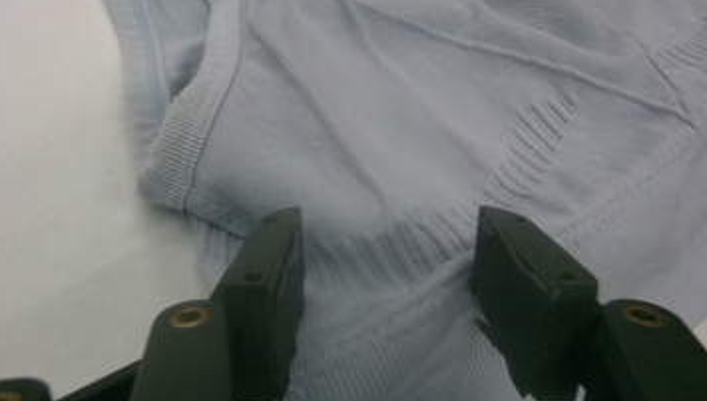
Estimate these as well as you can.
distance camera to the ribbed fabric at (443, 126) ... 0.163 m
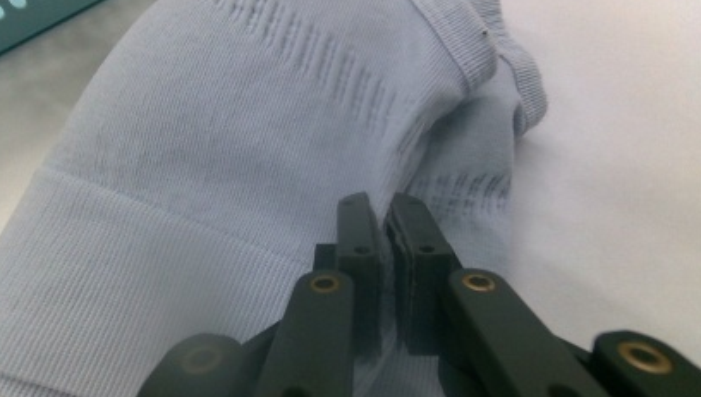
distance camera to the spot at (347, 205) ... 0.101 m
